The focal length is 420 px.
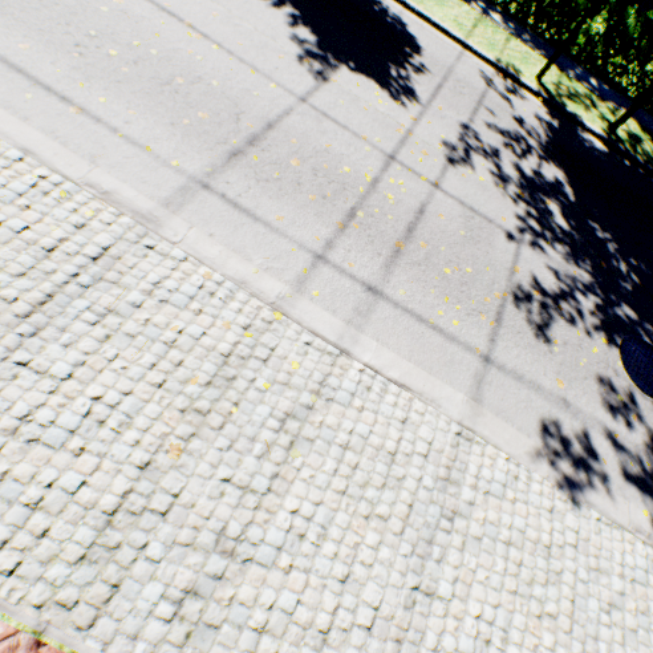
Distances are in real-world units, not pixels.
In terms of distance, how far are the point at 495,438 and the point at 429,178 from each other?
4.42m

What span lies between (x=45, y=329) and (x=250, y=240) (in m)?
2.33

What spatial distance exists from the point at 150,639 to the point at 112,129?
551 centimetres

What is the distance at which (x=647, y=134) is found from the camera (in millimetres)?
10749

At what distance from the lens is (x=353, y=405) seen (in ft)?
16.1

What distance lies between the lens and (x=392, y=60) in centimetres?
844

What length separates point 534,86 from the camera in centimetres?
981

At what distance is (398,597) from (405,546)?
433mm

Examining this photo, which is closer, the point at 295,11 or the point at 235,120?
the point at 235,120

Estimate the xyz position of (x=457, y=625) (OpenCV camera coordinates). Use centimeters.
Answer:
(130, 289, 428)

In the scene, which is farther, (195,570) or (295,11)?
(295,11)

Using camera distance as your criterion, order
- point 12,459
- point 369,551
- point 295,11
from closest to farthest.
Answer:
point 12,459, point 369,551, point 295,11

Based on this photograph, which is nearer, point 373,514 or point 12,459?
point 12,459

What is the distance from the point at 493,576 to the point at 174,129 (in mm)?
6723

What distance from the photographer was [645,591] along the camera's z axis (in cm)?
502

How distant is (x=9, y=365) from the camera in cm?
413

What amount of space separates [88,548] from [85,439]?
864mm

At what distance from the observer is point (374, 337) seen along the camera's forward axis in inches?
213

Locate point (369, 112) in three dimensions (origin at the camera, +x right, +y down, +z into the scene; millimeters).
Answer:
(807, -3929, 7424)

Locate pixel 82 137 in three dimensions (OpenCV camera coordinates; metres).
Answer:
(-2.99, -2.37, 5.40)

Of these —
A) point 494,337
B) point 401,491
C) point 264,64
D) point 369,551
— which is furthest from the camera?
point 264,64

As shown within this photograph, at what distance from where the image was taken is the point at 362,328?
213 inches

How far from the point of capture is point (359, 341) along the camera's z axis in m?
5.32
